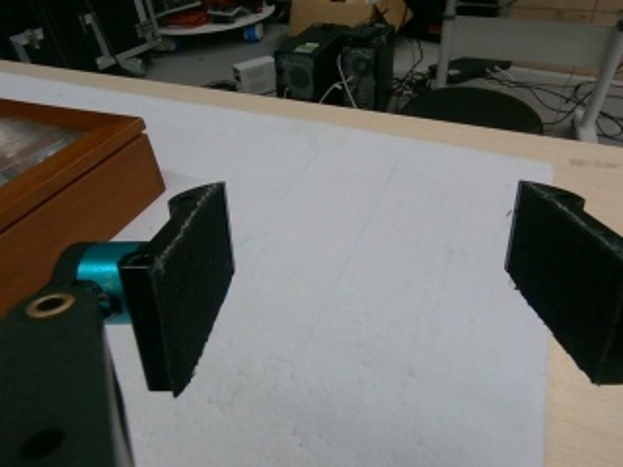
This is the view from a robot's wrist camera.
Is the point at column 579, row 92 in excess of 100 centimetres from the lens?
Yes.
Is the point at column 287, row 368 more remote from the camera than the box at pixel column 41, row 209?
No.
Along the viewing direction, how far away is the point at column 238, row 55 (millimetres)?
Around 2622 millimetres.
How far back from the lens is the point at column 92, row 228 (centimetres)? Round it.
Around 29 centimetres.
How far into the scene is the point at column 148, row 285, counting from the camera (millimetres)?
Around 74 millimetres.
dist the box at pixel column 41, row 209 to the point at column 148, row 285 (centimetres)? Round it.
Around 22 centimetres.
